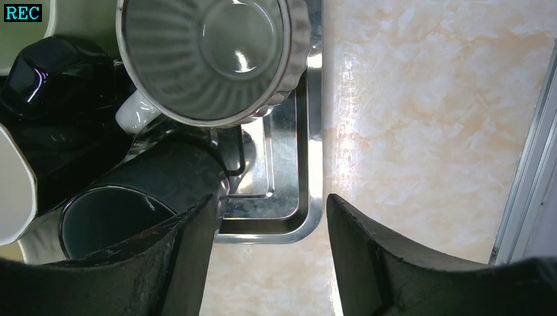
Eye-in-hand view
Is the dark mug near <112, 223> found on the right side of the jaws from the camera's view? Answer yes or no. No.
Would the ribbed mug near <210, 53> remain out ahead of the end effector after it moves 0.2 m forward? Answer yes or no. No.
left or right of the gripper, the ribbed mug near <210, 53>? Left, I think.
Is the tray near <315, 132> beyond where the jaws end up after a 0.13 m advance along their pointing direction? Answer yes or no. No.
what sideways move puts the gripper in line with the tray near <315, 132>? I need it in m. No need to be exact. From here, 0.03 m to the right.
